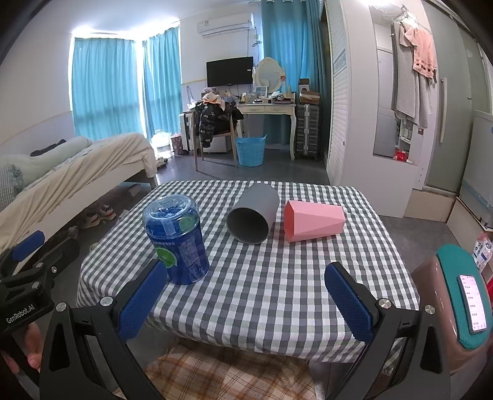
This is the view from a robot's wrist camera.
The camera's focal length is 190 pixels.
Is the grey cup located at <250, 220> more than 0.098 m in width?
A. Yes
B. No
B
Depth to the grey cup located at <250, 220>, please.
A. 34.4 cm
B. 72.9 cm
A
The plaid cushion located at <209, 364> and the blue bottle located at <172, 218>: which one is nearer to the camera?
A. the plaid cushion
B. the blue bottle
B
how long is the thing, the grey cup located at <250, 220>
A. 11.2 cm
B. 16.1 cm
A
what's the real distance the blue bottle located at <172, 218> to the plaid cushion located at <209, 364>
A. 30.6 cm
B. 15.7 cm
A
